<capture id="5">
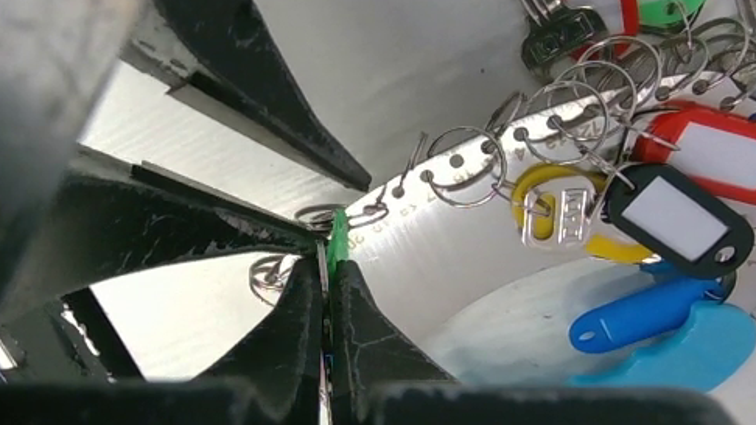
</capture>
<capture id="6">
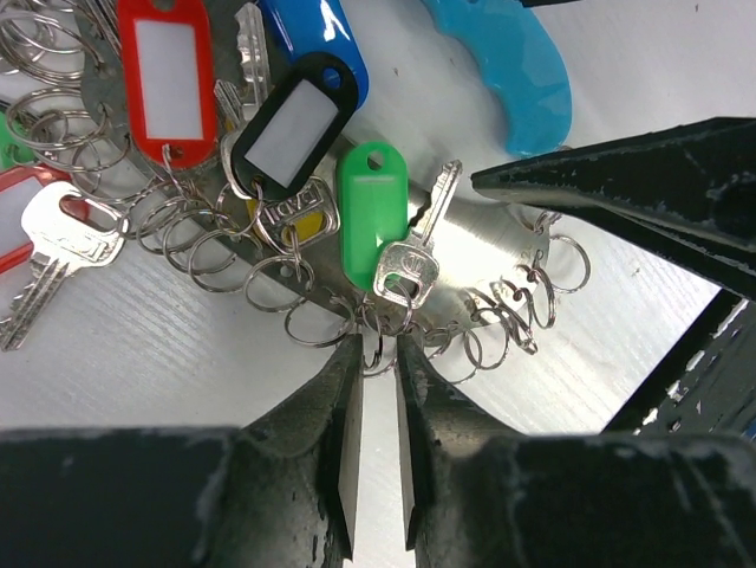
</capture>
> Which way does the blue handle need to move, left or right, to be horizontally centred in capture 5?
left
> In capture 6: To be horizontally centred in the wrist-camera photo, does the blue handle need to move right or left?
left
